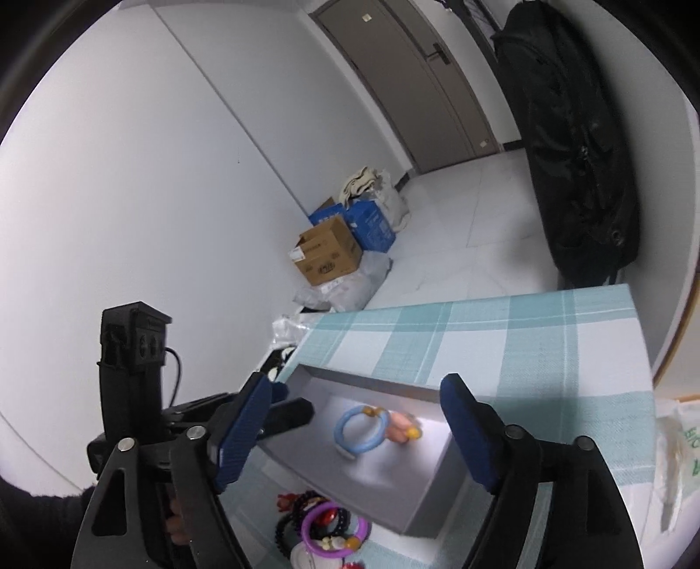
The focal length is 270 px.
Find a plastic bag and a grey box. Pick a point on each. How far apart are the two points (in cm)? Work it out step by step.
Plastic bag: pixel (348, 293), depth ≈ 113.8 cm
Grey box: pixel (404, 489), depth ≈ 17.4 cm
Gap in the image plane ≈ 20.1 cm
Depth gap = 113.8 − 17.4 = 96.4 cm
Distance = √(gap in the image plane² + depth gap²) = √(20.1² + 96.4²) = 98.5 cm
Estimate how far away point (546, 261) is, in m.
0.796
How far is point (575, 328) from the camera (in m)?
0.185
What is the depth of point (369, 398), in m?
0.244
